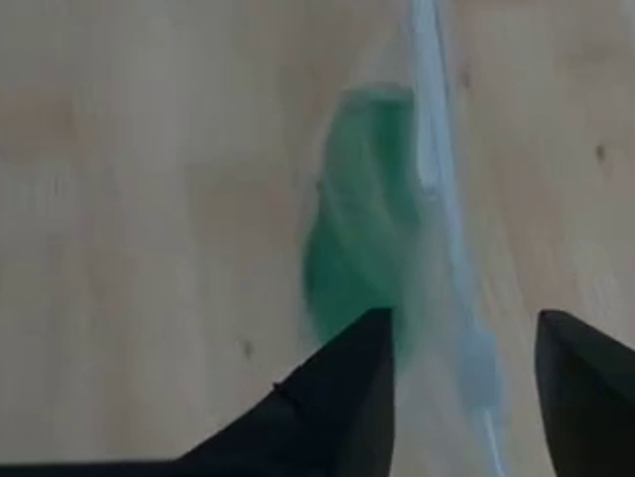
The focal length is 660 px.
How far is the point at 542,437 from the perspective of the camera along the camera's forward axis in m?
0.251

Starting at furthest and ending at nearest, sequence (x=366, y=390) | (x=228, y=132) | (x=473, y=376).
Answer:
(x=228, y=132)
(x=473, y=376)
(x=366, y=390)

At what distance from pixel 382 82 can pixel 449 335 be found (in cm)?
11.5

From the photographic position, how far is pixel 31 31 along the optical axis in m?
0.300

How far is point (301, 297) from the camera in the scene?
0.268 m

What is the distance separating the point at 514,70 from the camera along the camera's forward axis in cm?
29.1

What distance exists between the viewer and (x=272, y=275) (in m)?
0.270

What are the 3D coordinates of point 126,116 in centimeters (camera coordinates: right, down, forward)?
(-7.9, -5.2, 28.9)

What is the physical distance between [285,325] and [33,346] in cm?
9.5

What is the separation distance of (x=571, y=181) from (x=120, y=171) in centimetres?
19.1

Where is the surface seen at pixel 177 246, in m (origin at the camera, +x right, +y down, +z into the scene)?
(-0.055, 0.003, 0.274)

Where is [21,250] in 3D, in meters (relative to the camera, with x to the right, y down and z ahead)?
(-0.115, 0.005, 0.276)

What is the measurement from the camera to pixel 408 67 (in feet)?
0.959

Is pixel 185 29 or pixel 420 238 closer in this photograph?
pixel 420 238

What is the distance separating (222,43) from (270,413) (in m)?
0.252

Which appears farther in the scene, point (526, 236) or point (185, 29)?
point (185, 29)

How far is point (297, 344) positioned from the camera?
26.3cm

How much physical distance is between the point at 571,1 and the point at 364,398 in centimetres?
28.6

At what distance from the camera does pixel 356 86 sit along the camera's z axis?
11.43 inches

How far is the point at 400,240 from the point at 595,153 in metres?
0.099

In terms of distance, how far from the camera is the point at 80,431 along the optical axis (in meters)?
0.258

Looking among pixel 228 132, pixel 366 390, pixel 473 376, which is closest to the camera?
pixel 366 390

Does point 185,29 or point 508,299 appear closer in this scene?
point 508,299
